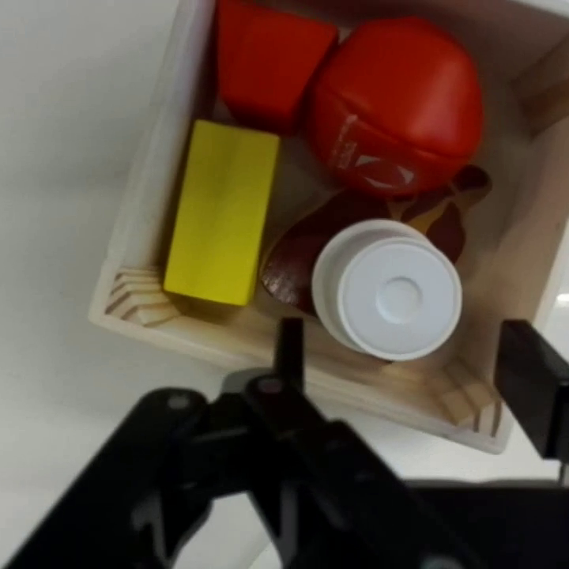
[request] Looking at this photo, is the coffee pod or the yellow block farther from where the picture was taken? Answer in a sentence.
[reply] The yellow block is more distant.
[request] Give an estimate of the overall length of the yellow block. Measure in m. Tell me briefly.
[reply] Somewhere around 0.061 meters.
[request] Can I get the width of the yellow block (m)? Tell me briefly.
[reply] 0.031 meters wide.
